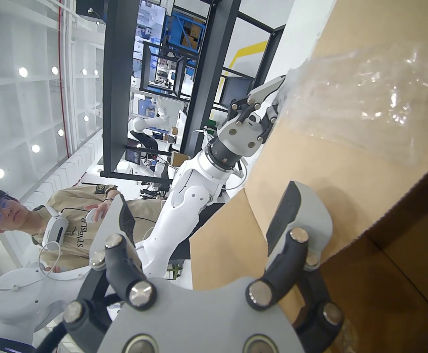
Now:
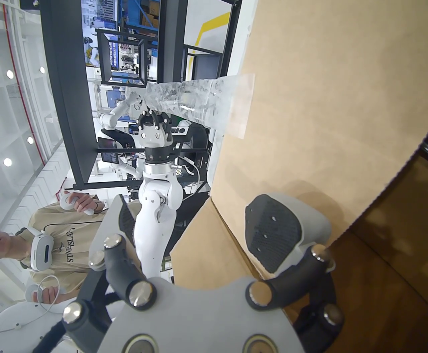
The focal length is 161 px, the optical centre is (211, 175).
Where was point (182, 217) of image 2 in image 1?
hidden
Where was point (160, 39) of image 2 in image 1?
[201, 57]
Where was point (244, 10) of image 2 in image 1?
[284, 38]
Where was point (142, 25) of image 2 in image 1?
[182, 45]
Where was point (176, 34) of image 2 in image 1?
[219, 52]
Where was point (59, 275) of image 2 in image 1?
[66, 257]
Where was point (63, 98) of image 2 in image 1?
[111, 94]
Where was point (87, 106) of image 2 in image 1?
[127, 106]
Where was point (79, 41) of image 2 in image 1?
[131, 49]
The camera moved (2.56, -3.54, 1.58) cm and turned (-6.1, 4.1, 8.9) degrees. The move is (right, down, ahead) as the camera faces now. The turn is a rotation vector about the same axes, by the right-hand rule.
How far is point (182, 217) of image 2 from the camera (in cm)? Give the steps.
Same point in image 1: hidden, so can't triangulate
Depth ~ 88.9 cm
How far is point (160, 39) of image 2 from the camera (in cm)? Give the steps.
Same point in image 1: (201, 57)
Lens distortion: too large to triangulate
Depth ~ 58.8 cm
